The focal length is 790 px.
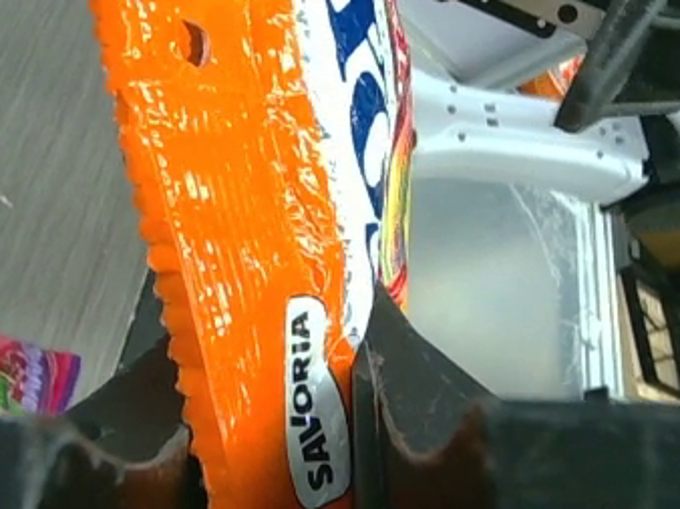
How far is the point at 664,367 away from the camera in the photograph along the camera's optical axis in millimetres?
2778

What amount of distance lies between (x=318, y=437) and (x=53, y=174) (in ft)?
1.342

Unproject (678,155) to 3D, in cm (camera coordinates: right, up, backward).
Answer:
(23.1, 6.8, -54.0)

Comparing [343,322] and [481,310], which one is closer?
[343,322]

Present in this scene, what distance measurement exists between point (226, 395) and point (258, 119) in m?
0.030

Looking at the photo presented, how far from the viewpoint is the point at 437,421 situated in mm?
76

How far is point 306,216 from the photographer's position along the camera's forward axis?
0.301ft

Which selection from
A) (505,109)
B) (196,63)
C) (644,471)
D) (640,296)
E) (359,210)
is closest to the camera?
(644,471)

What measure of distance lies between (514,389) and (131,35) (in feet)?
2.292

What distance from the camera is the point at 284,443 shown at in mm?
85

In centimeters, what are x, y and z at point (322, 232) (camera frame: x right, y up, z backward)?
(-0.2, 0.3, -9.4)

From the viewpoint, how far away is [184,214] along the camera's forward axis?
0.079m

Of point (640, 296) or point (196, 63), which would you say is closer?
point (196, 63)

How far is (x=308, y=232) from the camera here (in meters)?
0.092

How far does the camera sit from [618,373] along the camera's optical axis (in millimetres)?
890

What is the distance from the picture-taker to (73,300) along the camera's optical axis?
0.443 meters

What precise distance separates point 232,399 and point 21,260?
38.4cm

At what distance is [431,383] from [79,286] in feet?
1.290

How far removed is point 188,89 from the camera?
3.17 inches

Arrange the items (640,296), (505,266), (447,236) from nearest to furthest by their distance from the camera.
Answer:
(447,236), (505,266), (640,296)

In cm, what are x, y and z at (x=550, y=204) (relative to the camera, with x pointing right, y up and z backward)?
(23.9, 5.8, -90.7)

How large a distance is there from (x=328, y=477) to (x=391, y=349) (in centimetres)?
1.8

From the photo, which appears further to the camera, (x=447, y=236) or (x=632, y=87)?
(x=447, y=236)
